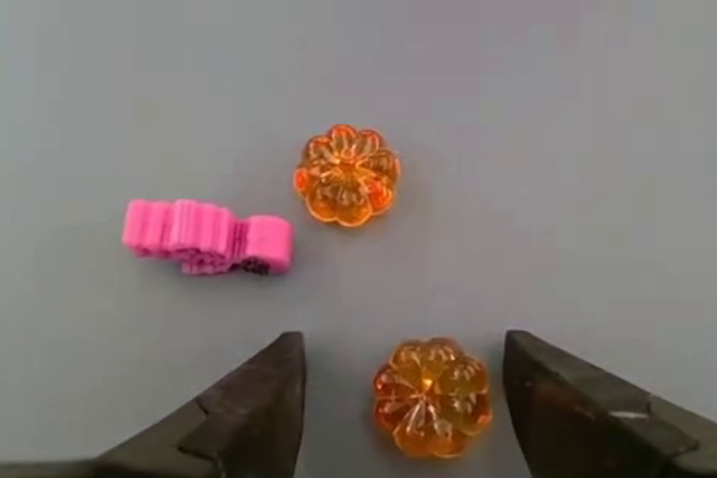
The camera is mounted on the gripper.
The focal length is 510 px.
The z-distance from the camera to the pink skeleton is 10.4 cm.
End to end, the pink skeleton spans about 3.4 cm.
